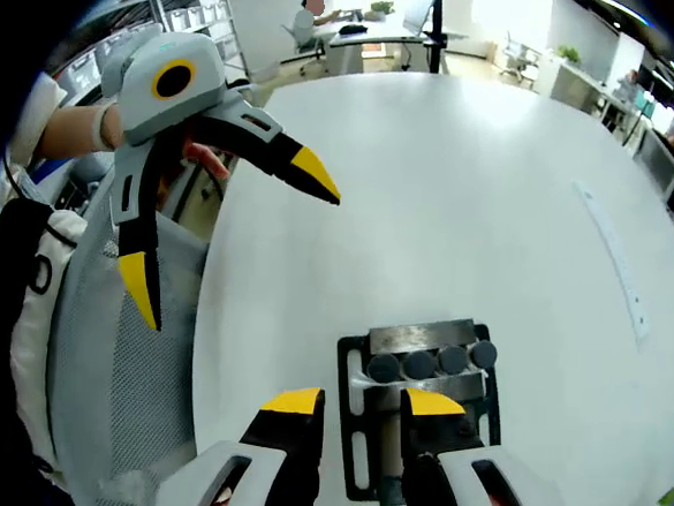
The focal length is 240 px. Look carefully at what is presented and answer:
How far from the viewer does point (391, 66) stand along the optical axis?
2.125 metres

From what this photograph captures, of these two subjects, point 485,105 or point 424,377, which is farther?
point 485,105

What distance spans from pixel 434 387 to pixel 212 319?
0.747 feet

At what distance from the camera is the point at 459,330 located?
15.5 centimetres

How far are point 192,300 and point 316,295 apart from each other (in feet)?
0.553

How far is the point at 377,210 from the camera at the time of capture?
0.905ft

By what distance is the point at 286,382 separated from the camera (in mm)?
195

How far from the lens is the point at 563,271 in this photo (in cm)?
19.9

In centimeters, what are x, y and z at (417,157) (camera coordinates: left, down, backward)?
(-11.1, -13.8, -31.7)

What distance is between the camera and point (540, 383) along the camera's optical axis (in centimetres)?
14.8

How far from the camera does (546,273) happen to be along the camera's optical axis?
0.666ft

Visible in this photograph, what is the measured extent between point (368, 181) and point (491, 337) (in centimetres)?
23.0

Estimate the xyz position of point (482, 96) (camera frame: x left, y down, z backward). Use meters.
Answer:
(-0.336, -0.394, -0.427)

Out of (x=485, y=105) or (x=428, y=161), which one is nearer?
(x=428, y=161)

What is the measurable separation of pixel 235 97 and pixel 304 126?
0.894 feet

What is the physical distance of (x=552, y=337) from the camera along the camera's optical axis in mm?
168

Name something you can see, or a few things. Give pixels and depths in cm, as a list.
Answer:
- dark grey rubber stopper (416,363): 13.2 cm

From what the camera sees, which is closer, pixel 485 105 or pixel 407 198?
pixel 407 198
